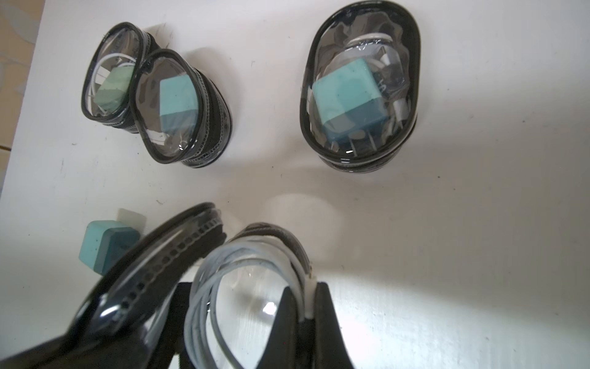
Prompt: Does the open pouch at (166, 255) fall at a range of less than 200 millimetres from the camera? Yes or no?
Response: yes

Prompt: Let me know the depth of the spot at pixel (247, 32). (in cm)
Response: Maybe 21.4 centimetres.

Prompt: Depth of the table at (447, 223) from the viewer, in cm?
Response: Approximately 13.8 centimetres.

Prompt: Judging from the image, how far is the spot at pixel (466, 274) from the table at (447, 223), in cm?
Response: 3.1 centimetres

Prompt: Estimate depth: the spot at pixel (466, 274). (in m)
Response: It's about 0.132 metres away.

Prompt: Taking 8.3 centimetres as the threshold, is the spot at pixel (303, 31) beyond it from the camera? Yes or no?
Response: yes

